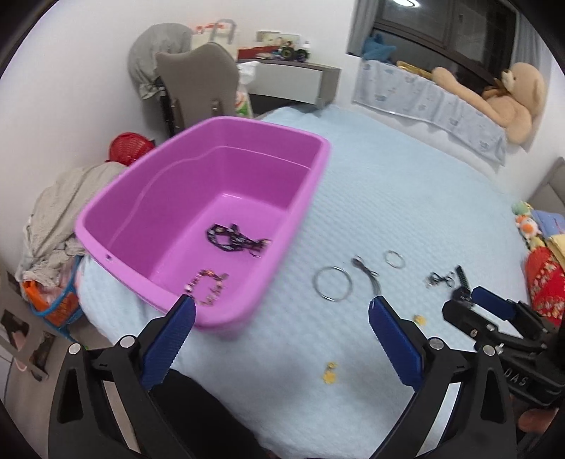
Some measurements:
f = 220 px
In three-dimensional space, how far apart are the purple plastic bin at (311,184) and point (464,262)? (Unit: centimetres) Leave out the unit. 53.4
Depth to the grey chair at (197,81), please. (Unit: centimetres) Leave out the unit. 66.8
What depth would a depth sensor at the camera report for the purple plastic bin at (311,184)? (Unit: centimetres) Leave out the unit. 25.2
